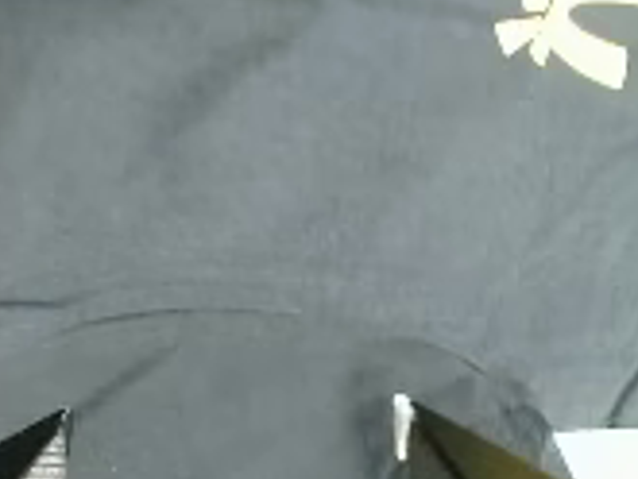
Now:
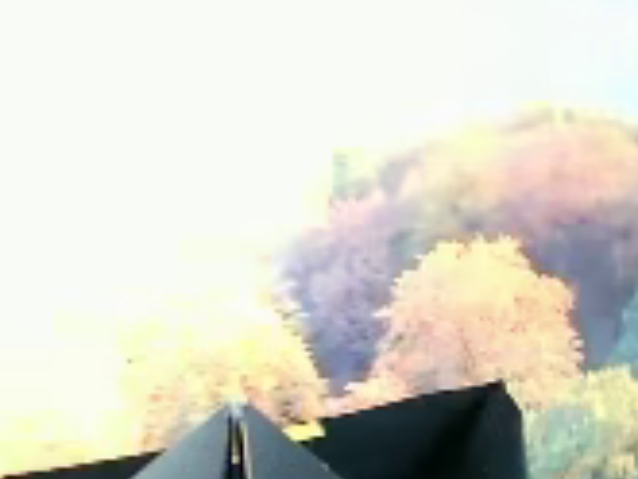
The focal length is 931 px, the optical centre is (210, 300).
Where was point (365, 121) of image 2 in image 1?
out of view
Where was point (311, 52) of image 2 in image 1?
out of view
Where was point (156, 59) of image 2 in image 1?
out of view
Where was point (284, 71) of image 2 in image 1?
out of view
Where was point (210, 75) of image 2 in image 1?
out of view
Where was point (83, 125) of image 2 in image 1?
out of view
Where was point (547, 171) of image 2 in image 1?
out of view
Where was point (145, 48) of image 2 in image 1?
out of view
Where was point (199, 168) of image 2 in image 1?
out of view
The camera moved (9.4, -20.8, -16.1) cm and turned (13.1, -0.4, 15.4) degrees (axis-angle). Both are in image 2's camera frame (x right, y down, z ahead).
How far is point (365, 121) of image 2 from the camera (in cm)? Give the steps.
Match in image 1: out of view, so can't triangulate
Depth by eye ~ 46.4 cm
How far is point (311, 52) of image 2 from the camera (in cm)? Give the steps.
Match in image 1: out of view, so can't triangulate
Depth by eye ~ 44.7 cm
